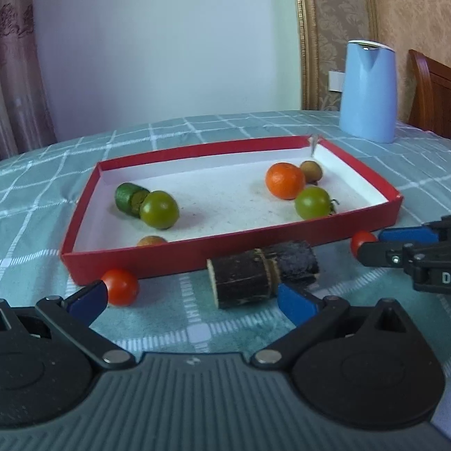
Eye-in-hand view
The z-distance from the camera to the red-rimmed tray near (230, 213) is 10.0 inches.
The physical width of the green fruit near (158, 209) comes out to 1.4 inches.
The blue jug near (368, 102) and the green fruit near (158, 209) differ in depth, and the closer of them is the green fruit.
